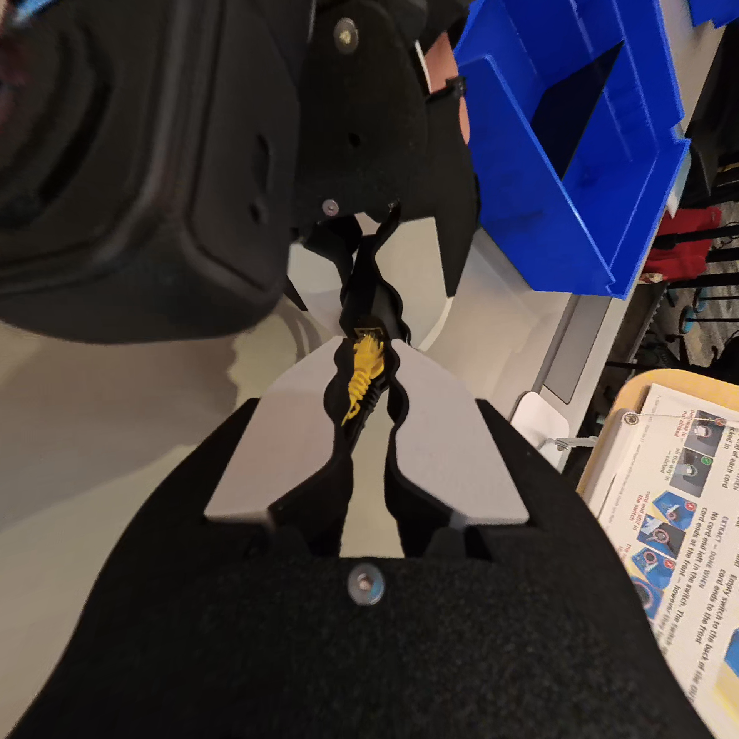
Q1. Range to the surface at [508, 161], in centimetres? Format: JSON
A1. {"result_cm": 24.9}

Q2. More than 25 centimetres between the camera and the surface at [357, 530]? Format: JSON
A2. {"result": true}

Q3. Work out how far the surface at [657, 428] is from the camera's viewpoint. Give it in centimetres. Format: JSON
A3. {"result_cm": 31.6}

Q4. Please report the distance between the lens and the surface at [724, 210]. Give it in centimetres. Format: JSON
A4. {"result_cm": 261.1}

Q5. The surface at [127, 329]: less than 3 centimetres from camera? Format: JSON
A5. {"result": false}

